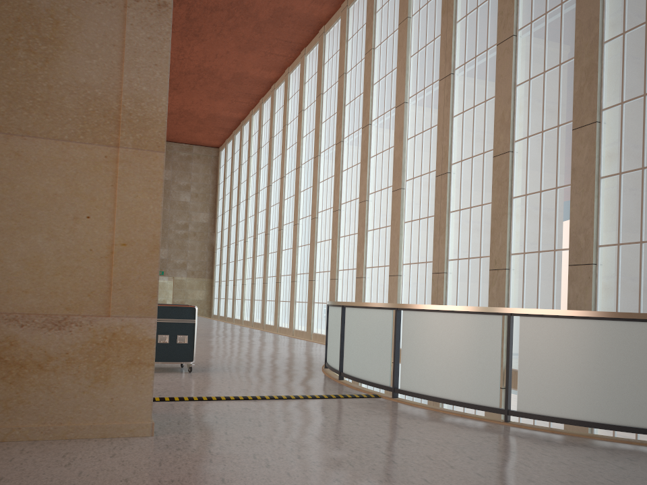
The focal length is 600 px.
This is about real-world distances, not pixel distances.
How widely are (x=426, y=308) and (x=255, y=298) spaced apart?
35.7 metres

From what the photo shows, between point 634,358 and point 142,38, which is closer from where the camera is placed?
point 142,38

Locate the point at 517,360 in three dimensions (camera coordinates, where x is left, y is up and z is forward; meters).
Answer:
(-5.57, -3.38, 17.03)

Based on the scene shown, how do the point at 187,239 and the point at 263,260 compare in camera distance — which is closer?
the point at 263,260

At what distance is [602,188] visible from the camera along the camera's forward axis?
48.4ft

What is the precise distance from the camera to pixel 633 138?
1407 cm

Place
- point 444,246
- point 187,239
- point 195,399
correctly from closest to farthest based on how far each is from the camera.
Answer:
point 195,399
point 444,246
point 187,239

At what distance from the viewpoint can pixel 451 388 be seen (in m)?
9.76

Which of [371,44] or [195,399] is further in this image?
[371,44]

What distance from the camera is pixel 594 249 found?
48.1 ft

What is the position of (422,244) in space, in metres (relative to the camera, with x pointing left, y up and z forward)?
(-3.72, -0.10, 22.59)

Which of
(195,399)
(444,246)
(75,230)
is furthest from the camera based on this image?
(444,246)

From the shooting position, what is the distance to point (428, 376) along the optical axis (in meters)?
10.2

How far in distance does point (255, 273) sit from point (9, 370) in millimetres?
38783

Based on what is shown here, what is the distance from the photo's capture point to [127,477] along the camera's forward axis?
548cm

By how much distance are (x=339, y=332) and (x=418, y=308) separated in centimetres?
344

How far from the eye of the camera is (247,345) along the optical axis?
2200cm

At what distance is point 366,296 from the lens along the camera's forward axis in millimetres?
26756

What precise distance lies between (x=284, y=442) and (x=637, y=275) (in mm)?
10073

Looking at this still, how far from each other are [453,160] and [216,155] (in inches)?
1757

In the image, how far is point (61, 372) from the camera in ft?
22.6

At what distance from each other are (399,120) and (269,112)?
71.3 ft

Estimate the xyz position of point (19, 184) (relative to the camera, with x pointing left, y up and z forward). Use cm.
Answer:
(353, 67, 692)
